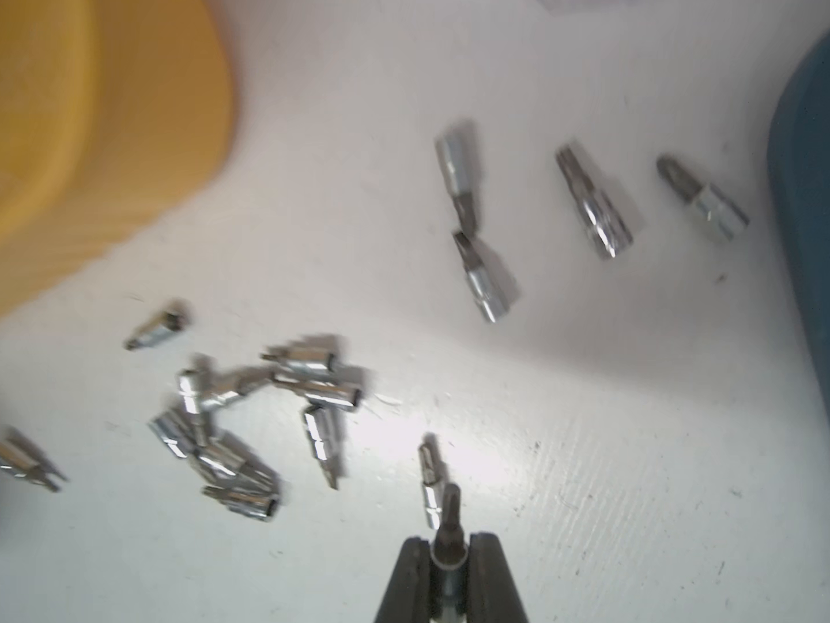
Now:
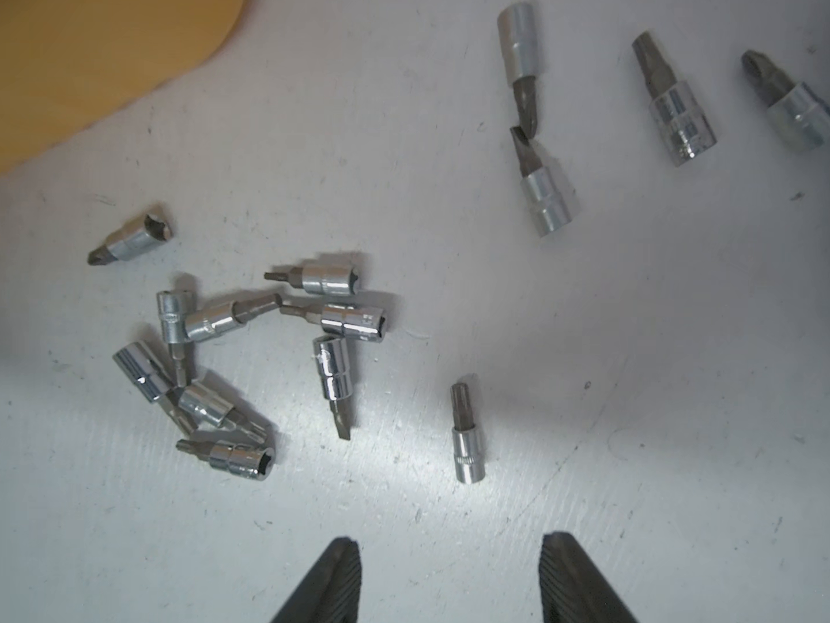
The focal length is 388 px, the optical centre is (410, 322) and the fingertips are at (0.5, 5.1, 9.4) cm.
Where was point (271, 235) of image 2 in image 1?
[265, 322]
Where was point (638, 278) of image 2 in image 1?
[577, 356]
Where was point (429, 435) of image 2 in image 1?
[404, 486]
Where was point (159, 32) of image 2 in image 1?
[165, 164]
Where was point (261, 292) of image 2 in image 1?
[261, 368]
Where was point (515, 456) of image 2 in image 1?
[478, 503]
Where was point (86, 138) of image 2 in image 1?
[121, 248]
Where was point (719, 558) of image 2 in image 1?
[668, 595]
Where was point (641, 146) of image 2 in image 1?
[570, 241]
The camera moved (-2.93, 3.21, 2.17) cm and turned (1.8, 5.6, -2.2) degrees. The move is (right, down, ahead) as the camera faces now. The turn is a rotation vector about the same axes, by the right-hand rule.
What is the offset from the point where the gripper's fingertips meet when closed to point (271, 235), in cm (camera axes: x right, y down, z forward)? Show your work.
Same point in image 1: (265, 322)
Lens distortion: small
With the camera's turn undone = (265, 322) rotated by (-1.8, -5.6, 2.2) degrees = (220, 328)
Disparity in y = 328 - 235 = 93 px
Pixels from centre = 328 - 322 = 6 px
Depth = (focal length × move down - pixels from centre × move ahead) / disparity = (388 × 3.21 - 6 × 2.17) / 93 = (1245.48 - 13.02) / 93 = 1232.46 / 93 = 13.3 cm
Right of the camera ≈ -4.8 cm
Down from the camera ≈ -2.8 cm
From the fingertips = (right, down, depth) - fingertips = (-4.8, -2.8, 13.3) - (0.5, 5.1, 9.4) = (-5.3, -7.9, 3.9) cm
If I closed now, would that point be between the fingertips? no
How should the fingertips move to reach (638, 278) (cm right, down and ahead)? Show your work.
Same point in image 1: (577, 356)
Lens distortion: small
With the camera's turn undone = (577, 356) rotated by (-1.8, -5.6, 2.2) degrees = (533, 372)
Disparity in x = 533 - 638 = -105 px
Pixels from centre = 533 - 410 = 123 px
Depth = (focal length × move right - pixels from centre × move ahead) / disparity = (388 × (-2.93) - 123 × 2.17) / (-105) = (-1136.84 - 266.91) / (-105) = -1403.75 / (-105) = 13.4 cm
Right of the camera = (x - centre x) × depth / focal length = (638 - 410) × 13.4 / 388 = 7.9 cm
Down from the camera = (y - centre y) × depth / focal length = (278 - 322) × 13.4 / 388 = -1.5 cm
From the fingertips = (right, down, depth) - fingertips = (7.9, -1.5, 13.4) - (0.5, 5.1, 9.4) = (7.4, -6.6, 4.0) cm
If I closed now, would that point be between the fingertips? no
